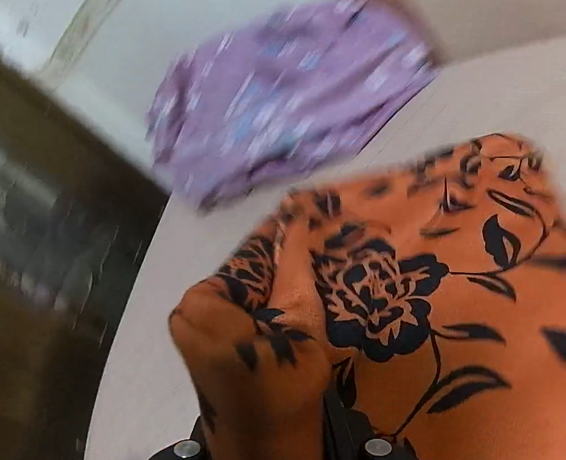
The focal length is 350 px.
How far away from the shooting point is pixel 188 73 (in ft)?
2.38

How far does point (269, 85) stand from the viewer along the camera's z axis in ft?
1.75

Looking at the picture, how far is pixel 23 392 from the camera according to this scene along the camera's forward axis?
60.6 centimetres

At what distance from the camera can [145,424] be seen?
1.177 feet

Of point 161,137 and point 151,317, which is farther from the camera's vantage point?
point 161,137

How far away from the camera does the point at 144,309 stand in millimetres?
546

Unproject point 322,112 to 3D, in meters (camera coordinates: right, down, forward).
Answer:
(0.054, -0.164, 0.457)

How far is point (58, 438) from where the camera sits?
0.62 metres

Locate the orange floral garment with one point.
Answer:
(468,317)

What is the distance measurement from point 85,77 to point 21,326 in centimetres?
81.4

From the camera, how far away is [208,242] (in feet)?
1.76

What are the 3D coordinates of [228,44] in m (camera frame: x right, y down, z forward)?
(-0.111, -0.400, 0.653)

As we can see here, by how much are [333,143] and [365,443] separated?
1.386 ft

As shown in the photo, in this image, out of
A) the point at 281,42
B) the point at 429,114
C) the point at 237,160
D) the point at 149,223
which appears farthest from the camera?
the point at 149,223

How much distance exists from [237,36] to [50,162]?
67.6cm

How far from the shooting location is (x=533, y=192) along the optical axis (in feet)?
0.75

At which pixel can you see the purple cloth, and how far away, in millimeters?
(283, 103), 464 millimeters

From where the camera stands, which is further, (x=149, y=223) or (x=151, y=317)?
(x=149, y=223)

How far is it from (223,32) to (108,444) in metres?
0.96
